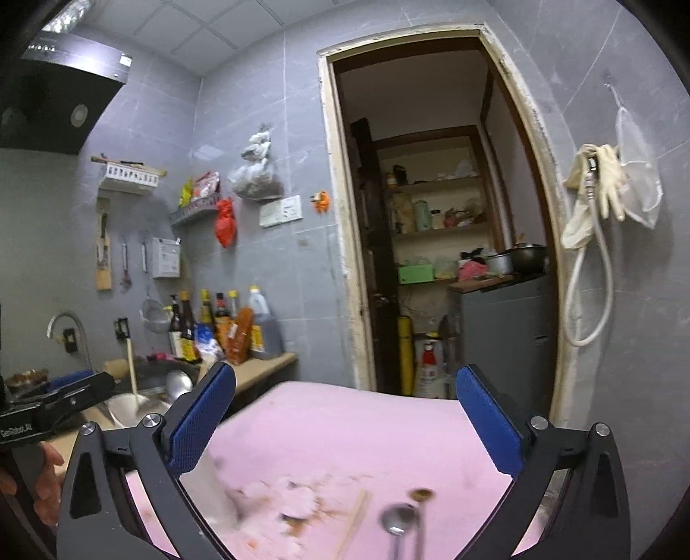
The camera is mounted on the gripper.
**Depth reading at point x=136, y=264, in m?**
About 0.820 m.

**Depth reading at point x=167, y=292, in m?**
About 0.960 m.

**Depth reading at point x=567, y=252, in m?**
About 0.592 m.

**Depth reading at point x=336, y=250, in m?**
About 0.855 m.

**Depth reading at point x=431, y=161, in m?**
About 1.950 m.

